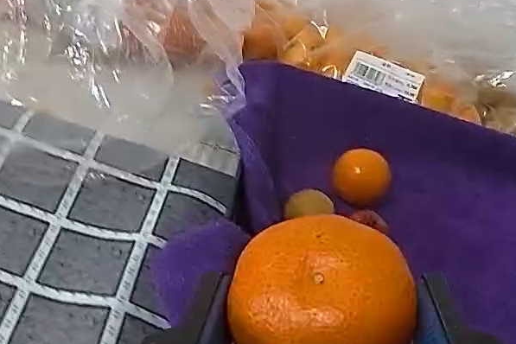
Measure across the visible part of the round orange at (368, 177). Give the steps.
Actual size ≈ 3.2 cm
Edges: (332, 177), (390, 177)
Size in pixels = 390 - 332 = 58 px
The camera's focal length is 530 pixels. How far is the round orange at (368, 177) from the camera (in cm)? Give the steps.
Depth = focal length × actual size / size in pixels = 530 × 3.2 / 58 = 29.2 cm
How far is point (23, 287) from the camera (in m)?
0.187
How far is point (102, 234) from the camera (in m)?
0.223
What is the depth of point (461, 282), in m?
0.268
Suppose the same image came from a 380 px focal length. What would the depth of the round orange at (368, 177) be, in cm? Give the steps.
Depth = focal length × actual size / size in pixels = 380 × 3.2 / 58 = 21.0 cm
